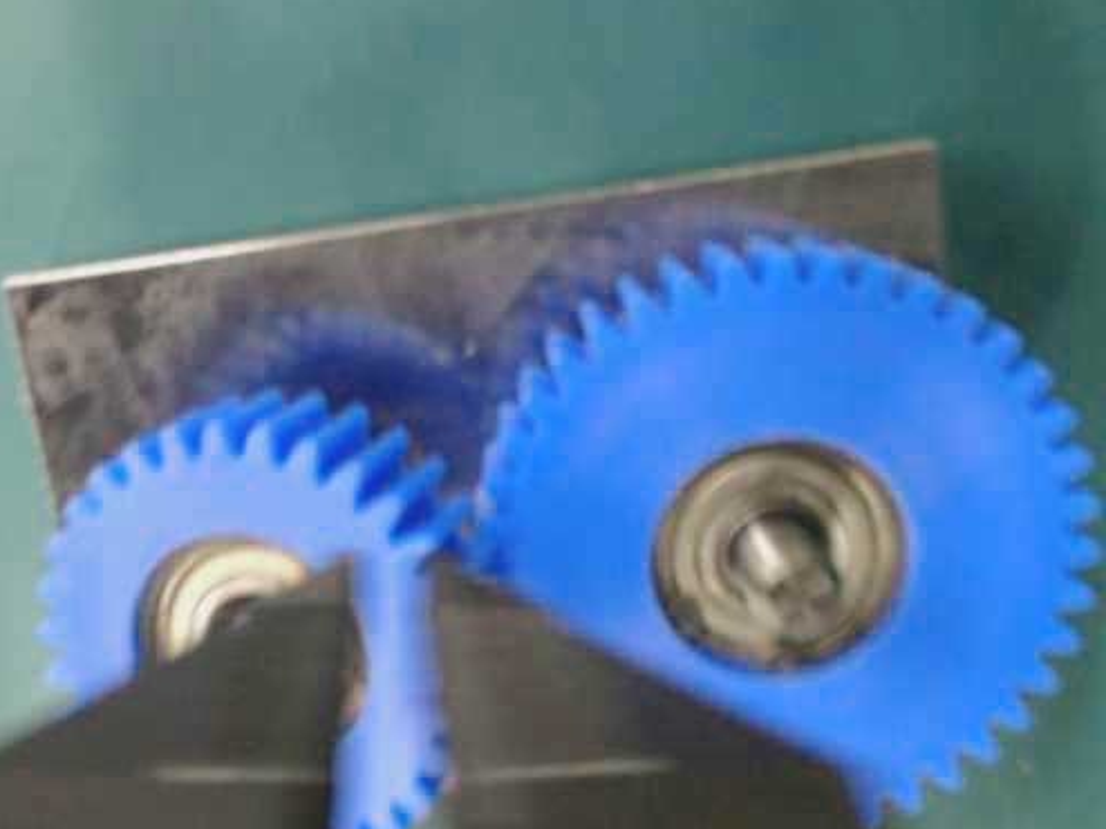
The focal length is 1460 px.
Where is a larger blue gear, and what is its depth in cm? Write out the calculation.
Pixel: (804, 341)
Endpoints: (568, 336), (1074, 651)
Apparent size = sqrt((1074 - 568)**2 + (651 - 336)**2) = 596 px
Actual size ~ 8.0 cm
Depth = focal length * actual size / apparent size = 1460 * 8.0 / 596 = 19.6 cm
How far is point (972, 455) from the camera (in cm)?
19.0
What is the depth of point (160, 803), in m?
0.09
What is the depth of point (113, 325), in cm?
23.4
